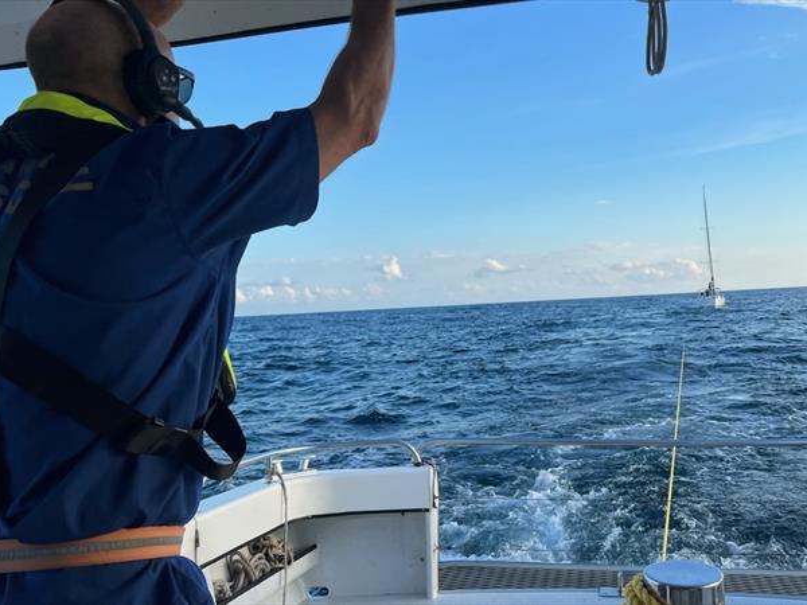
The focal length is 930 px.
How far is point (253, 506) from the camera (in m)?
2.50
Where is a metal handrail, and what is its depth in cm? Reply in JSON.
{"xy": [514, 442], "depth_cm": 300.2}
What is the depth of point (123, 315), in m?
0.96
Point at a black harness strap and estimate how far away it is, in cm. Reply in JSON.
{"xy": [113, 409], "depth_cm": 96.2}
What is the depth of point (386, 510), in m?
2.79
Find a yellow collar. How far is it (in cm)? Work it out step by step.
Location: (67, 106)
Edge pixels: (26, 98), (127, 128)
Apparent span = sqrt((127 - 26)^2 + (128 - 98)^2) = 105 px
Actual span: about 11.3 cm
Depth = focal length * actual span / apparent span = 930 * 11.3 / 105 = 100.1 cm
